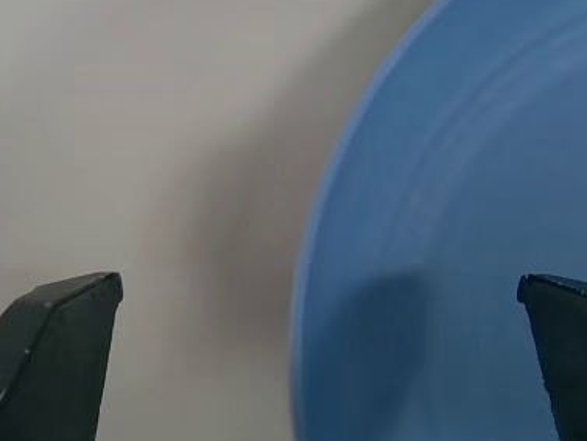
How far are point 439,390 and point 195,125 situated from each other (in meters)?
0.071

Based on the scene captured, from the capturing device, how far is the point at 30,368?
68mm

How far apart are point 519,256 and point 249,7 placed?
0.075 m

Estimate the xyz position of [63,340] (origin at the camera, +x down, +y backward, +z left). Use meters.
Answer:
(0.015, -0.078, 0.029)

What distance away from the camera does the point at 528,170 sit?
123mm

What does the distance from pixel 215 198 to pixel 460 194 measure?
0.048 m

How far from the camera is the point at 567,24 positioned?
0.126 metres

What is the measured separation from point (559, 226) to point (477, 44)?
0.039 m

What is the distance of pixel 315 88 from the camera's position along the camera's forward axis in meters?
0.128

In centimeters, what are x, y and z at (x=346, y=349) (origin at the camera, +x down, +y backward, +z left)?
(2.3, -11.1, -1.0)

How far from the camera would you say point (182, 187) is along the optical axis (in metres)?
0.126

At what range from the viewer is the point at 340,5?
0.424 feet

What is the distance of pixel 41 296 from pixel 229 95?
6.3cm

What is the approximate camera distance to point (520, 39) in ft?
0.398

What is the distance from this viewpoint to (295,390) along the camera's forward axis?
10.9 centimetres

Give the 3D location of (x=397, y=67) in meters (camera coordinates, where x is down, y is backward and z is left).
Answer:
(-0.028, -0.115, -0.019)

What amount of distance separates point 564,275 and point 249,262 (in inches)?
2.45

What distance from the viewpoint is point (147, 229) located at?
12.5 cm
